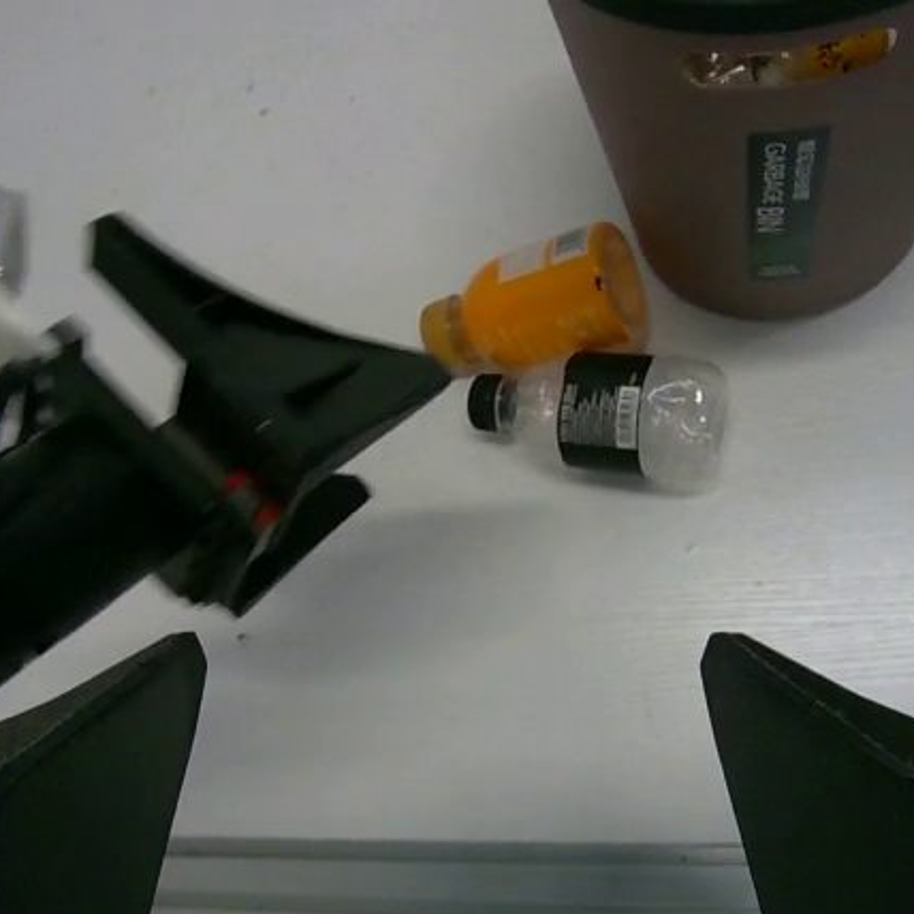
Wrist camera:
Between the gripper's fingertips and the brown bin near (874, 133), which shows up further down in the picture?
the gripper's fingertips
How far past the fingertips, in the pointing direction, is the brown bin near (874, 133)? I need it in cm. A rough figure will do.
21
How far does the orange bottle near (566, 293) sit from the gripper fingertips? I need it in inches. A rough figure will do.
12
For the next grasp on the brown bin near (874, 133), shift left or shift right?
right
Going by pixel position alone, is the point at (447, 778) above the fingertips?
no
